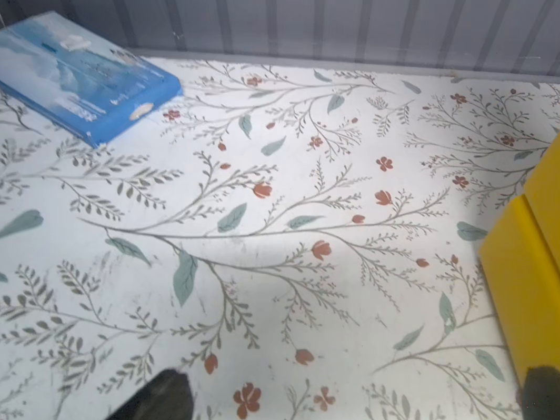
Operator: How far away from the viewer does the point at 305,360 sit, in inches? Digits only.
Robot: 9.2
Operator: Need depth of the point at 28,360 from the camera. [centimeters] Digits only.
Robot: 24.9
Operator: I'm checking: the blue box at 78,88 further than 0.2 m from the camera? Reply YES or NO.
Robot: YES
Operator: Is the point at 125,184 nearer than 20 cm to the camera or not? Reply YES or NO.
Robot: NO
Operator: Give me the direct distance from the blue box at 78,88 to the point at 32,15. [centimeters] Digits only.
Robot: 17.0
